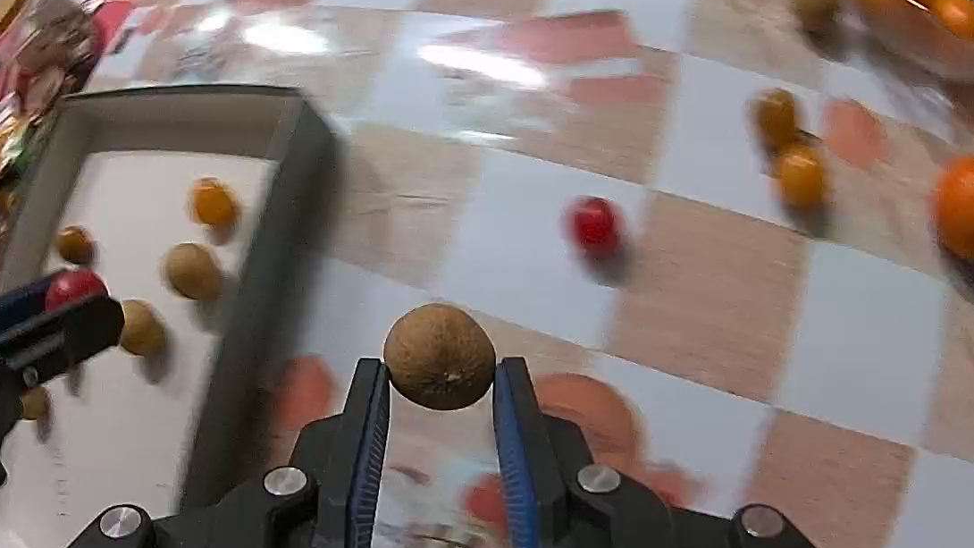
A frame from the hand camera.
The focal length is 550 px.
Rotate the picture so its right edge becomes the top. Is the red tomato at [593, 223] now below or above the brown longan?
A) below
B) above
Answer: B
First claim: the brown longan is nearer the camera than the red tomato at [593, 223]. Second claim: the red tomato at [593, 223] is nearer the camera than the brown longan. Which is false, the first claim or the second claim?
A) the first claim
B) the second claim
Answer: B
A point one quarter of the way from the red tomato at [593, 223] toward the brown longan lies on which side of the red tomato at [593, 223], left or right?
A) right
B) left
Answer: B
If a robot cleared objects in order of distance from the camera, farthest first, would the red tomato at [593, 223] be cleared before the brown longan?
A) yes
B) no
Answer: A
